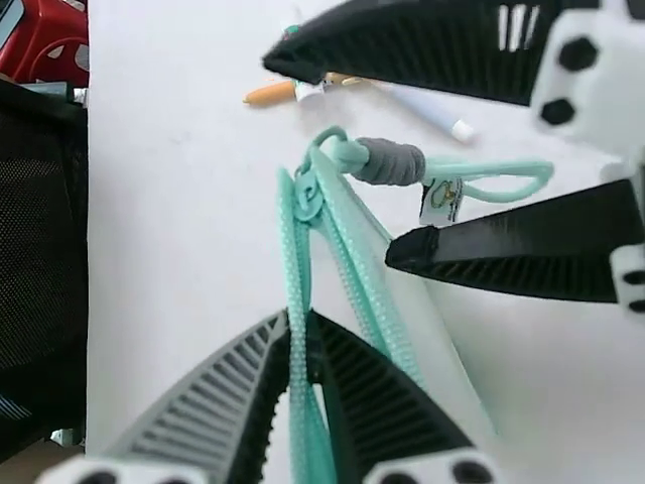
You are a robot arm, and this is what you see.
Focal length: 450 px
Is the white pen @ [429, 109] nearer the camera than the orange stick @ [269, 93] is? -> yes
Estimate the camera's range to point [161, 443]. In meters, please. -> Roughly 0.08 m.
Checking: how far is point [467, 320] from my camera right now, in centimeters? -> Approximately 31 cm.
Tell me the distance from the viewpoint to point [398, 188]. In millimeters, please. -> That's 332 mm.
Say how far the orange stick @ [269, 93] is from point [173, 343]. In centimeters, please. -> Looks like 26 cm.
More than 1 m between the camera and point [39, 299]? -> no
